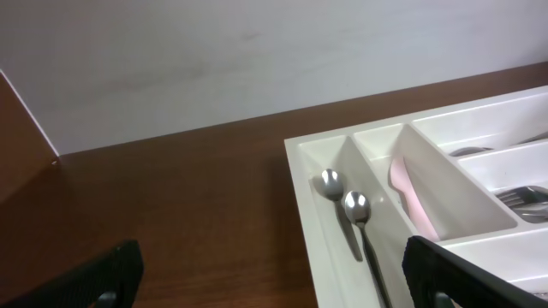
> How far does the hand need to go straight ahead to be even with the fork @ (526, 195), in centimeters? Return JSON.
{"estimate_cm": 17.1}
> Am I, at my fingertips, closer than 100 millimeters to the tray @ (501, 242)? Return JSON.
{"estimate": false}
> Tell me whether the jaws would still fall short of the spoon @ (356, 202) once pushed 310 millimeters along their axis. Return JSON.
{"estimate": false}
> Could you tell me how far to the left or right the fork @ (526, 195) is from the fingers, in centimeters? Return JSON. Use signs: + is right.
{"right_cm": 26.4}
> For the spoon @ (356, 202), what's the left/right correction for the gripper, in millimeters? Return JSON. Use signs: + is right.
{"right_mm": 92}
